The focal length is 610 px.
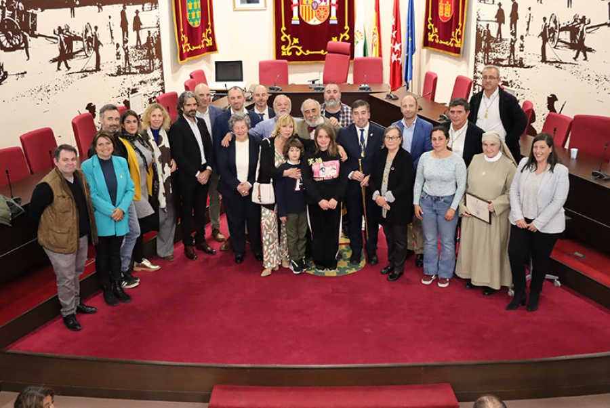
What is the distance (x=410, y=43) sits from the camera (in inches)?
444

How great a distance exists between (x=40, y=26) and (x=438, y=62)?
683cm

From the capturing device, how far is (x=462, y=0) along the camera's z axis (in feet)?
32.0

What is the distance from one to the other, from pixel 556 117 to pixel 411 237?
246 cm

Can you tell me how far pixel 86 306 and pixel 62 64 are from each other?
398 cm

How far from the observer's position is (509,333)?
440 centimetres

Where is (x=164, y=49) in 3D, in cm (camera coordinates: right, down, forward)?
(-229, -251, 994)

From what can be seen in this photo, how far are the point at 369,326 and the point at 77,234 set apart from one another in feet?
7.22

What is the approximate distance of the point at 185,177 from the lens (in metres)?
5.41

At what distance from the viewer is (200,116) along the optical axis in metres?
5.77

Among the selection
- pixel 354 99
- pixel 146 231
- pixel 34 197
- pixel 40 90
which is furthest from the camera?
pixel 354 99

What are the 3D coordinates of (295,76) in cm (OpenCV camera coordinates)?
(-20, -262, 1249)

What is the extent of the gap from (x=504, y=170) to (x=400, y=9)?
25.9ft

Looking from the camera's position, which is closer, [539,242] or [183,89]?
[539,242]

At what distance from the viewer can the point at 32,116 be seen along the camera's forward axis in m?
7.11

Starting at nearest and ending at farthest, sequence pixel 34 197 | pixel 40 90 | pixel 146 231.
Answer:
pixel 34 197
pixel 146 231
pixel 40 90

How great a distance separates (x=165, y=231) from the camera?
5570 mm

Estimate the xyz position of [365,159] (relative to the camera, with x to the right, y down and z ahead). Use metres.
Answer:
(0.52, -0.38, 5.25)

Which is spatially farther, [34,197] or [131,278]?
[131,278]

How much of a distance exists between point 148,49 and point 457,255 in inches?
247

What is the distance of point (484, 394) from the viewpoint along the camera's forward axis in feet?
13.3

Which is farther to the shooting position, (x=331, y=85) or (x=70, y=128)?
(x=70, y=128)

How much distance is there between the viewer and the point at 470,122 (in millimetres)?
5453
